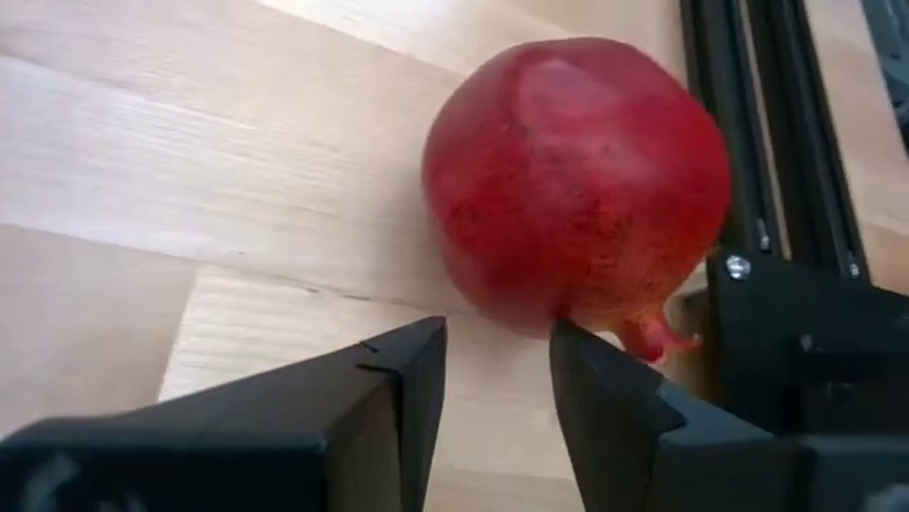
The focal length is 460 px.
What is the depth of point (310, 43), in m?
0.158
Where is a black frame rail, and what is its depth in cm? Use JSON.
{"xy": [776, 128], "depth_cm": 24.5}
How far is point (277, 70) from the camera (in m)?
0.151
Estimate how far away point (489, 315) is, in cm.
11.8
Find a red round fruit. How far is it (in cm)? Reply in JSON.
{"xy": [577, 179], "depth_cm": 9.0}
